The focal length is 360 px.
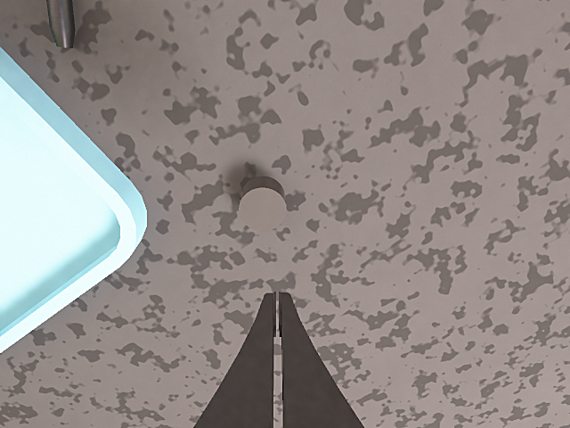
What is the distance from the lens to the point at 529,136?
0.603 feet

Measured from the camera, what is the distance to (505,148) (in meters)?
0.186

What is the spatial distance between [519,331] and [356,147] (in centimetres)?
17.3

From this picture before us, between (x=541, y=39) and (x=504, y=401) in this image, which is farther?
(x=504, y=401)

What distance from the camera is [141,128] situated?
17.4 cm

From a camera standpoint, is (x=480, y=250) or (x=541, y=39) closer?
(x=541, y=39)

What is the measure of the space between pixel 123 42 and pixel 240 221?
0.328ft

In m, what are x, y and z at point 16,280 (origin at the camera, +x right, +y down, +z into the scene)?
(-0.152, 0.038, 0.203)

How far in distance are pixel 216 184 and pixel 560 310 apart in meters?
0.233

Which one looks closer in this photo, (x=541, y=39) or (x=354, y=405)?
(x=541, y=39)

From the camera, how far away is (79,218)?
0.189m

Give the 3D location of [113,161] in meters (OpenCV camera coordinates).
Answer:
(-0.086, -0.026, 0.180)

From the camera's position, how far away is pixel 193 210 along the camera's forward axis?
0.193 metres

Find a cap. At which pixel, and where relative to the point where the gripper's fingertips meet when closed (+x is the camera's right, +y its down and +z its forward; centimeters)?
(263, 203), offset (-0.8, -3.1, 6.3)

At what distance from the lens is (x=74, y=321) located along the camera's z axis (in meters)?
0.221

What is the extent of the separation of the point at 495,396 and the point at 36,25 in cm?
35.7

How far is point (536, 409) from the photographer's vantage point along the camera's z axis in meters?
0.273

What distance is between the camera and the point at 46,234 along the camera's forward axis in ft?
0.630
